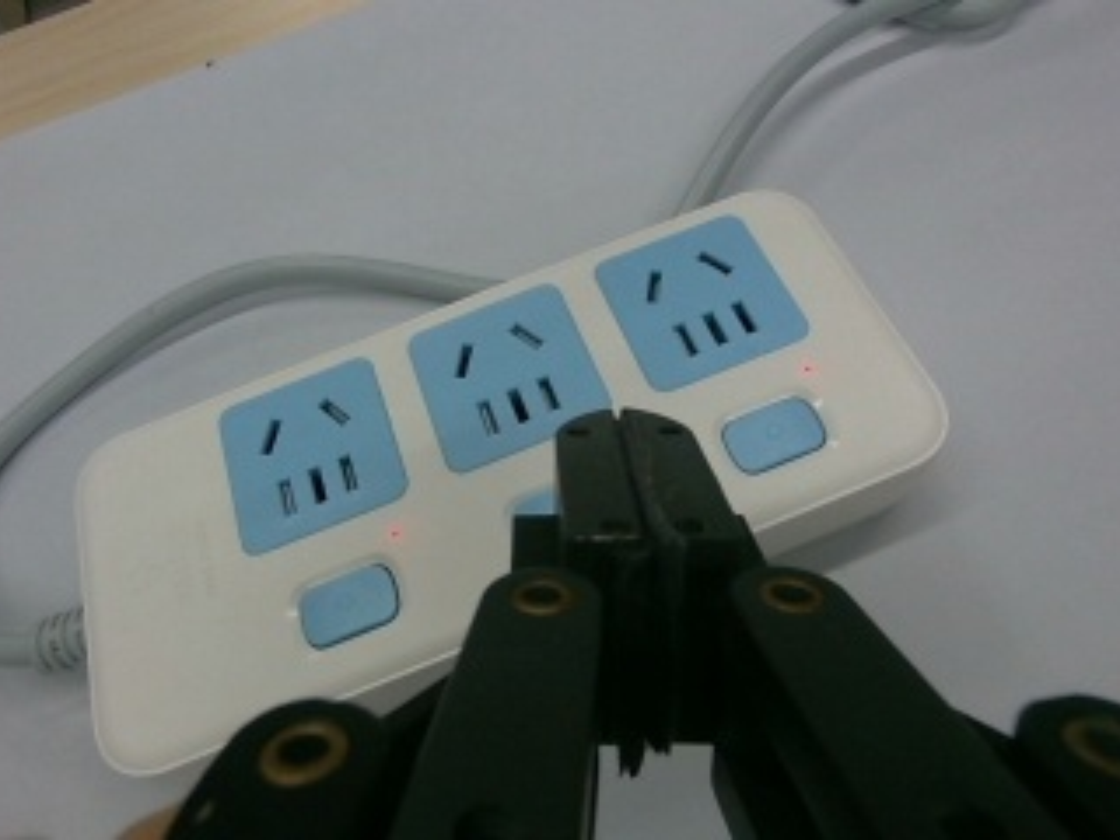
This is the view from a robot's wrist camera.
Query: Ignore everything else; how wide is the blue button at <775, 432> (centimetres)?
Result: 1.1 centimetres.
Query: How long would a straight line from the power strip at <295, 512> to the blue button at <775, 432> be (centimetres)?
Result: 9.2 centimetres.
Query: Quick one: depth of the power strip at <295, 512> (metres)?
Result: 0.146 metres.
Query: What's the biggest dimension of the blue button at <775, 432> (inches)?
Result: 0.7 inches.
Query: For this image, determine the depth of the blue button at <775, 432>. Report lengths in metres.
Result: 0.142 metres.
